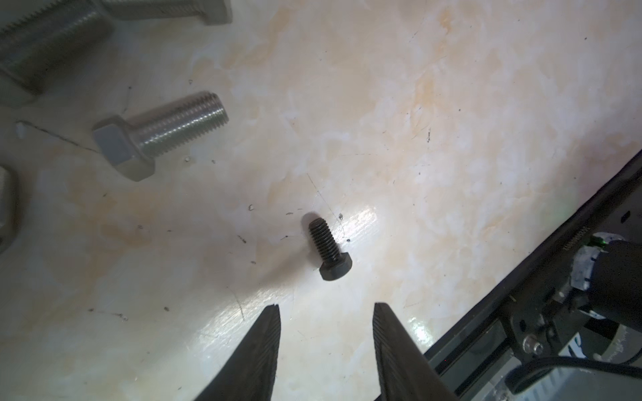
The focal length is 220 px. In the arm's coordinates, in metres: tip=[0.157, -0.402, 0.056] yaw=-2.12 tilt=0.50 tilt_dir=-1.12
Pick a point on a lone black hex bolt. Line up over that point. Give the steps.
Lone black hex bolt: at (330, 251)
Going straight down, the gripper lands at: (301, 277)
Error right in the picture ≈ 0.016 m
Error up in the picture ≈ 0.017 m
Picture right, in the arm's axes = (cos(yaw), sin(yaw)) = (cos(-2.12), sin(-2.12)) = (-0.522, -0.853)
Picture up, in the arm's axes = (-sin(yaw), cos(yaw)) = (0.853, -0.522)
Move = error right * picture right + error up * picture up = 0.016 * (-0.522, -0.853) + 0.017 * (0.853, -0.522) = (0.006, -0.023) m
New position = tip + move = (0.157, -0.402) + (0.006, -0.023) = (0.163, -0.425) m
Distance to move = sqrt(0.006^2 + (-0.023)^2) = 0.024 m
Already lined up (within 0.02 m)? 0.024 >= 0.02, so no
